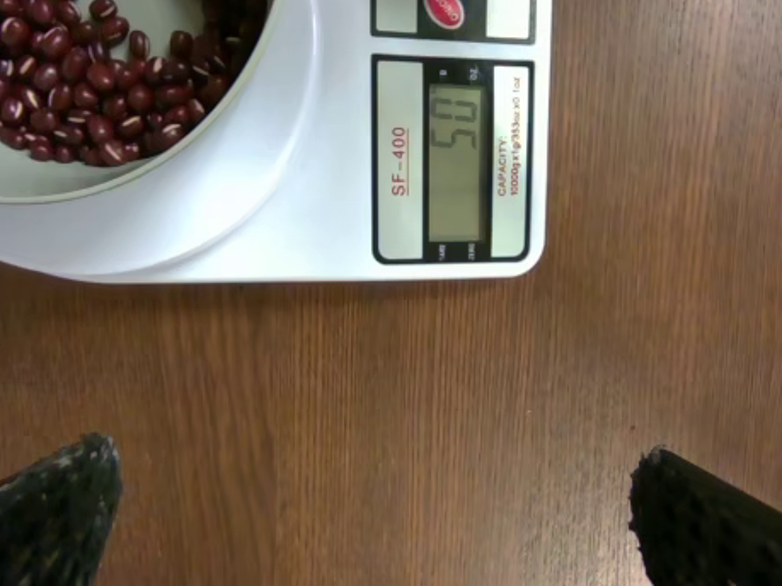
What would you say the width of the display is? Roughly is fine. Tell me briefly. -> The real width of the display is roughly 2 cm.
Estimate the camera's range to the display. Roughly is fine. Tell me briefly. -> The display appears at a camera distance of 19 cm.
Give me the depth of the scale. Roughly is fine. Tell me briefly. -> The camera depth at the scale is 18 cm.
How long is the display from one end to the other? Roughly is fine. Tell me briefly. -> Measured end to end, the display is approximately 5 cm.
